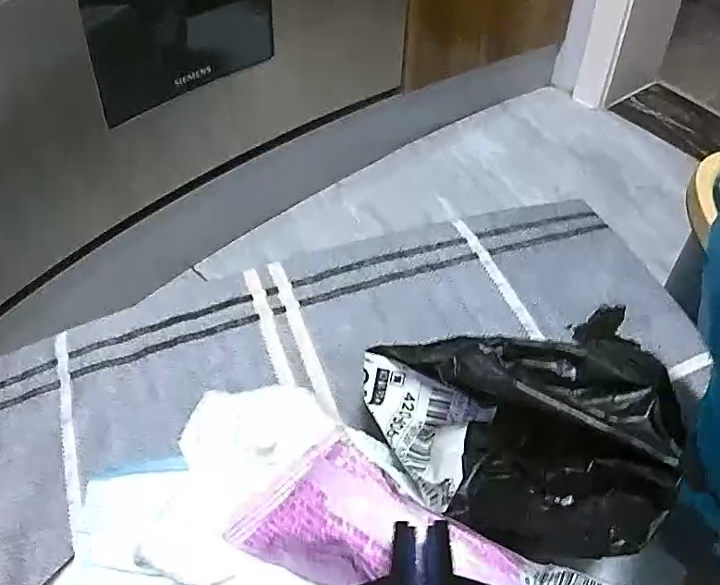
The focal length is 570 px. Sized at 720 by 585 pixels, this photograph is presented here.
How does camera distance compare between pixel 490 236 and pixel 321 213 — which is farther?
pixel 321 213

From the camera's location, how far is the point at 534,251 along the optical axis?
33.5 centimetres

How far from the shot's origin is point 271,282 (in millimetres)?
316

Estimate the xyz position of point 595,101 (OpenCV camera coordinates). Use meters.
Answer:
(0.425, -0.377, 0.965)

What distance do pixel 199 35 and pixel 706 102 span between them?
3.653 ft

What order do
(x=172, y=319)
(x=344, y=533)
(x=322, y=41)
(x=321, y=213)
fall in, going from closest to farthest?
(x=344, y=533) < (x=172, y=319) < (x=322, y=41) < (x=321, y=213)

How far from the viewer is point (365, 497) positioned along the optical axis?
0.443 ft

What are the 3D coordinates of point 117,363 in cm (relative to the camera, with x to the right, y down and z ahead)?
(-12.8, 3.3, 28.0)

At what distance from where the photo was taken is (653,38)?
3.151ft

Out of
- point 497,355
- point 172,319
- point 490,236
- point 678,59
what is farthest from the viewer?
point 678,59

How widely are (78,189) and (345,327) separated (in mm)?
344

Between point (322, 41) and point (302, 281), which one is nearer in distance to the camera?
point (302, 281)

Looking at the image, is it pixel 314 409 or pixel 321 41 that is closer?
pixel 314 409

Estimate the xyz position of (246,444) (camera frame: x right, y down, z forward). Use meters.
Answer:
(-0.039, 0.050, 0.184)

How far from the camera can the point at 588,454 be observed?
0.159 meters

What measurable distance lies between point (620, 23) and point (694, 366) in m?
0.810

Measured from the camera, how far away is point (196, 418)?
0.210m

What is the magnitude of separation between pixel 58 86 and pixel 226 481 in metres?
0.406

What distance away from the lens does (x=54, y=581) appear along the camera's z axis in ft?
0.606

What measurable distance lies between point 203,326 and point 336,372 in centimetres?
7.8

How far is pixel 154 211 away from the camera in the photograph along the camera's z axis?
1.885 feet

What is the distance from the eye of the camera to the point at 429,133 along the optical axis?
0.856 meters

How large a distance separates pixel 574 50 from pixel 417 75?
39.9 cm
